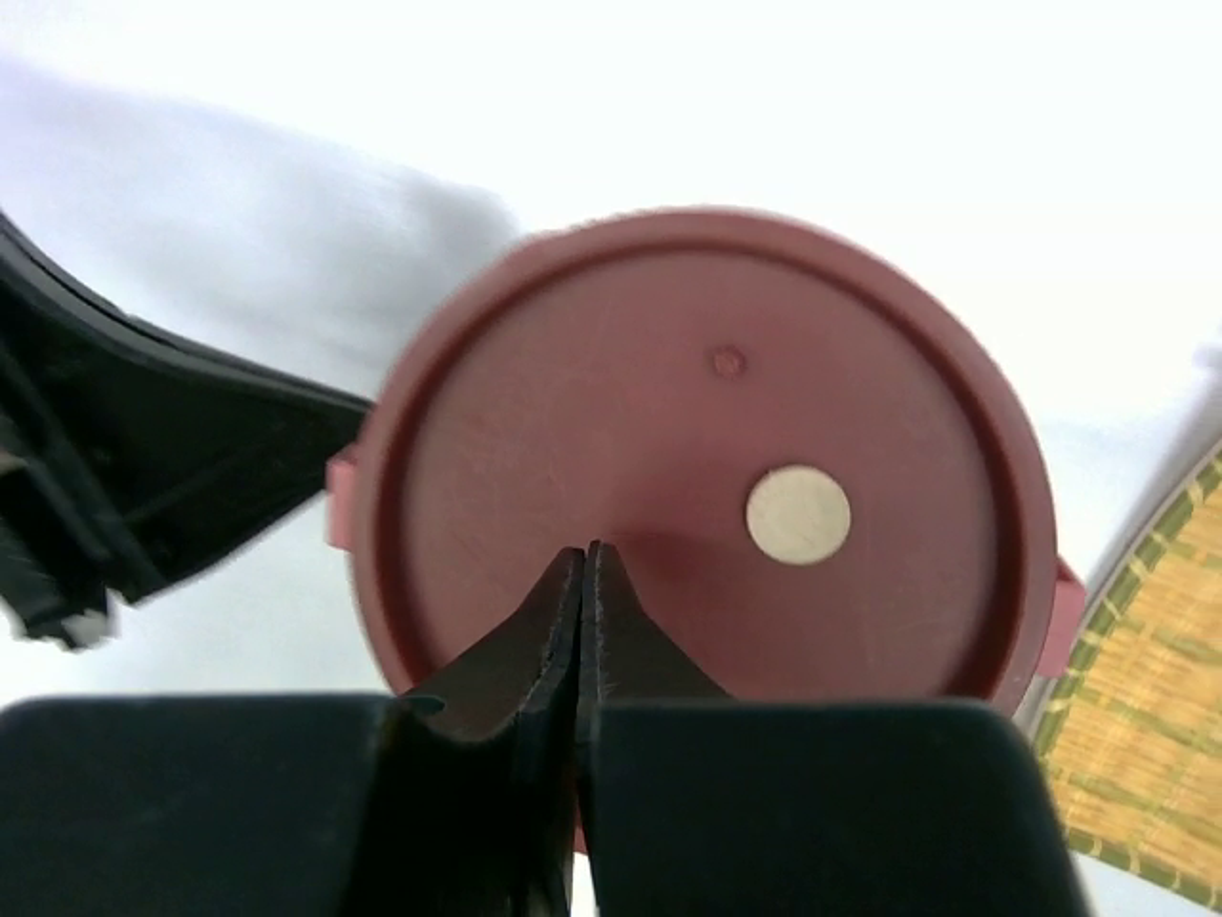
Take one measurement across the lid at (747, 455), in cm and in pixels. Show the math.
Real span ≈ 13.1 cm
Opposite edges: (360, 445), (1041, 464)
Apparent span = sqrt((1041 - 360)^2 + (464 - 445)^2) = 681 px
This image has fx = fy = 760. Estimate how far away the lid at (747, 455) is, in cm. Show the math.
Depth = focal length * real span / apparent span = 760 * 13.1 / 681 = 14.6 cm
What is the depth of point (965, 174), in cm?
27.6
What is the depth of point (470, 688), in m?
0.08
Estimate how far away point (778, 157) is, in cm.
28.5
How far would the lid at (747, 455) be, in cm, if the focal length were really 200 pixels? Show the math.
Depth = focal length * real span / apparent span = 200 * 13.1 / 681 = 3.8 cm
